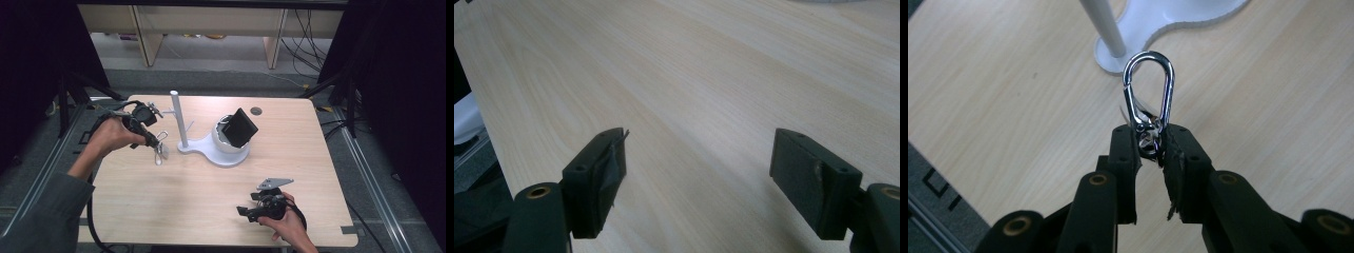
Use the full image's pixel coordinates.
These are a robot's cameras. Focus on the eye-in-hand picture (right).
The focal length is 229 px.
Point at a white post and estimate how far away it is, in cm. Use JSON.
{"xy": [1105, 26], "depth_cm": 20.8}
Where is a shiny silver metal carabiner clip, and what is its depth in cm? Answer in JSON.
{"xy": [1149, 91], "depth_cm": 28.0}
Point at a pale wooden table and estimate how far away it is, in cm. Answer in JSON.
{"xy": [1002, 99], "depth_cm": 30.2}
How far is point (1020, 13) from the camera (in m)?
0.307
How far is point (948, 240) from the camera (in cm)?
98.3
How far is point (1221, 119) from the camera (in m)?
0.269
